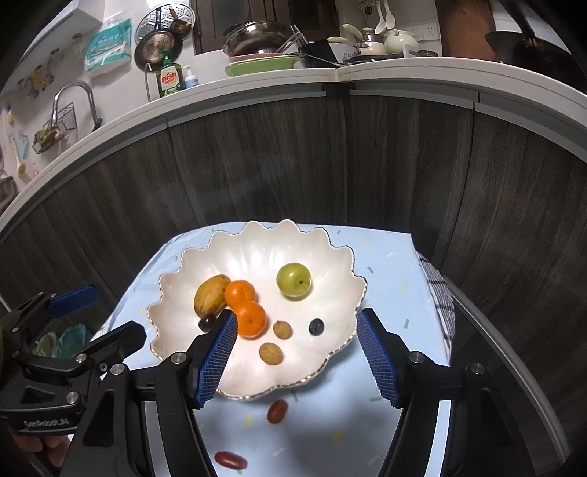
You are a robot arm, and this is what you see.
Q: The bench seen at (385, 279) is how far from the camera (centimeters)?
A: That's 33.3 cm.
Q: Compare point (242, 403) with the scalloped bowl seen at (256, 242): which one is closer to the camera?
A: Point (242, 403) is nearer the lens.
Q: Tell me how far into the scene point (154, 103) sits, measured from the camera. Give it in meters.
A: I'd estimate 0.338 m.
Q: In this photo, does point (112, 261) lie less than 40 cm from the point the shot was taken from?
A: no
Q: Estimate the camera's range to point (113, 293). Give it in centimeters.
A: Approximately 57.2 cm.
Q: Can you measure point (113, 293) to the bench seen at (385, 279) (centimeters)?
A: Estimated: 80.2 cm.
